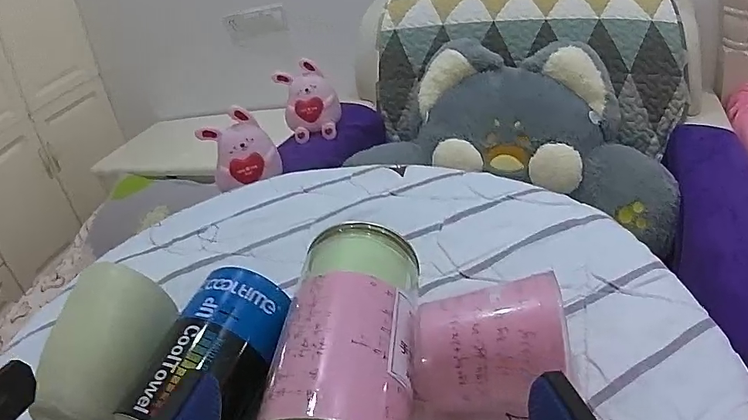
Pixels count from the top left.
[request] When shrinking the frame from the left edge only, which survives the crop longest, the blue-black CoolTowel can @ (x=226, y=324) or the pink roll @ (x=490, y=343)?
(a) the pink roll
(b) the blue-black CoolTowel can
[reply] a
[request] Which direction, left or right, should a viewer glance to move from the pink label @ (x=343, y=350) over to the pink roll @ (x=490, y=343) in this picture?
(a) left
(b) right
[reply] b
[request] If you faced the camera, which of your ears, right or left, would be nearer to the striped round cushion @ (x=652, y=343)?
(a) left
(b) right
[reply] a
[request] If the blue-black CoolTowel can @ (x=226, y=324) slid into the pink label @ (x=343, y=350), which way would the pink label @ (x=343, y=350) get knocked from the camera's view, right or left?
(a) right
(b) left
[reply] a
